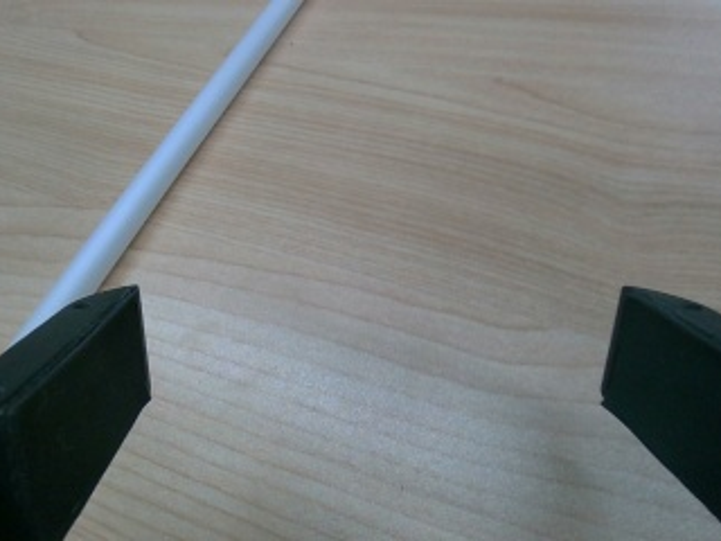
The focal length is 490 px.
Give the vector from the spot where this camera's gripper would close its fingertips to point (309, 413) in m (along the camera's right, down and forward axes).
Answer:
(-0.016, 0.033, 0.020)

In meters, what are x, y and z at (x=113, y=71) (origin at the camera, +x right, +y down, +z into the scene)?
(-0.115, -0.093, 0.220)

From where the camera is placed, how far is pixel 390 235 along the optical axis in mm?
158

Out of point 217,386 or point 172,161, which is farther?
point 172,161

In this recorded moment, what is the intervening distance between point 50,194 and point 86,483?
0.156 m

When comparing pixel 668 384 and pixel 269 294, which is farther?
pixel 269 294

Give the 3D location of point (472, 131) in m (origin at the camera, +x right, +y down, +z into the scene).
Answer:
(0.039, -0.049, 0.174)

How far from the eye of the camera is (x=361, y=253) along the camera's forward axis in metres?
0.156

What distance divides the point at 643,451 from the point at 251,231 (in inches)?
4.99

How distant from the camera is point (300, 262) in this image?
0.514 feet

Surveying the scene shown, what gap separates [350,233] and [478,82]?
80mm

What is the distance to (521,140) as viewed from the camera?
0.170 metres

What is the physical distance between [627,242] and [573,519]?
0.256ft

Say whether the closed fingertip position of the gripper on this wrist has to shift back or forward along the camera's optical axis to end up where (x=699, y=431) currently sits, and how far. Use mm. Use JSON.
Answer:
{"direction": "back", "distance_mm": 37}

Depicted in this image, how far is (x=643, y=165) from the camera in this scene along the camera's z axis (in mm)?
159

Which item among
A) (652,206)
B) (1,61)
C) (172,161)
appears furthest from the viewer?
(1,61)

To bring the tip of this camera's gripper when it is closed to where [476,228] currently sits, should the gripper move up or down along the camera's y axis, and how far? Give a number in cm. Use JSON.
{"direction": "up", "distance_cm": 1.9}

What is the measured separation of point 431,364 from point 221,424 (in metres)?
0.060

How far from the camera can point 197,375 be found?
0.142 metres

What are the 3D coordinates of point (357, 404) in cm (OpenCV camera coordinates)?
(-0.1, 3.6, 13.2)

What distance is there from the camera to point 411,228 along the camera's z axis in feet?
0.517

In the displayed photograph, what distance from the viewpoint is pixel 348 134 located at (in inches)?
7.15

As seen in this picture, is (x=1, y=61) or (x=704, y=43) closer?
(x=704, y=43)

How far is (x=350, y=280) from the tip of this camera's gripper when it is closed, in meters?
0.039

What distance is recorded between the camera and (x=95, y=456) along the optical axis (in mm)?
70

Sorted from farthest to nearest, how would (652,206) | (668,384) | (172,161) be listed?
(172,161) → (652,206) → (668,384)

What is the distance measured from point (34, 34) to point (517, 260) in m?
0.266
